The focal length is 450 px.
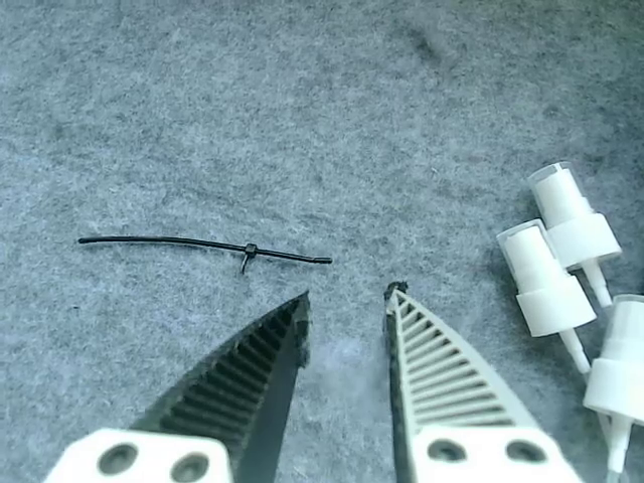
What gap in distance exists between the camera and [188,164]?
0.688 feet

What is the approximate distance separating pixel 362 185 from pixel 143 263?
0.10 m

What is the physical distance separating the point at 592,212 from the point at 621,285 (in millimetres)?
33

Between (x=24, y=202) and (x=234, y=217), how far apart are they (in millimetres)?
98

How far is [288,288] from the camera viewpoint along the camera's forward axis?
0.19 m

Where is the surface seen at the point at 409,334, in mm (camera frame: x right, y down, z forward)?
(22, 24, 115)

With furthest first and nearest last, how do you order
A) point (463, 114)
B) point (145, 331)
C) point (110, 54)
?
point (110, 54) → point (463, 114) → point (145, 331)

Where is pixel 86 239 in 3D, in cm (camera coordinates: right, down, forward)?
(-10.2, 0.0, 19.7)

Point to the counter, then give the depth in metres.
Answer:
(202, 101), 0.220 metres

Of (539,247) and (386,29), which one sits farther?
(386,29)

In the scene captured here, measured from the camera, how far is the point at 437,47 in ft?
0.73

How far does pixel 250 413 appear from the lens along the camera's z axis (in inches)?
3.61

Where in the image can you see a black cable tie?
(202, 245)

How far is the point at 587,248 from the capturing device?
0.17 metres

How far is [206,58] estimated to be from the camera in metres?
0.23

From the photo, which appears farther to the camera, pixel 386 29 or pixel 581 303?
pixel 386 29

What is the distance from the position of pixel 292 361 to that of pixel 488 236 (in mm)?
108

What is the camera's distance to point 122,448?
75 mm

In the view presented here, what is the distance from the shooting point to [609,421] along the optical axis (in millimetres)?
163
